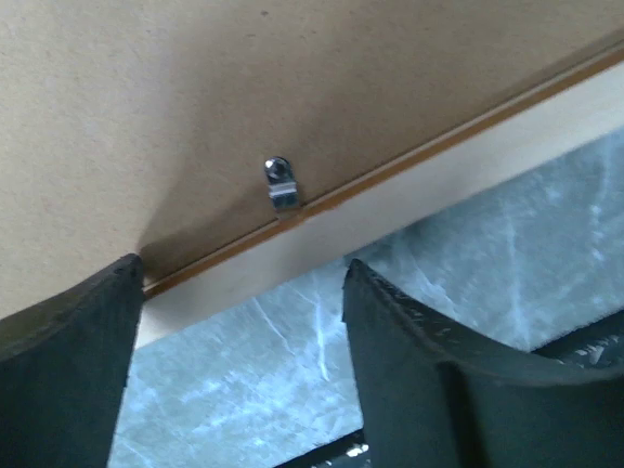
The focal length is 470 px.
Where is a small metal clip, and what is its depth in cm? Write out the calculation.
Location: (282, 181)
Edge pixels: (276, 156), (287, 214)
Size in the image = √((287 - 276)² + (214 - 156)²) = 59 px
True size ≈ 1.7 cm
Distance from the camera = focal length · true size / size in the image = 470 · 1.7 / 59 = 13.5 cm
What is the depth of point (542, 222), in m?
0.143
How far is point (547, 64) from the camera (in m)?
0.113
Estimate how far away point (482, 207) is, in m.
0.142
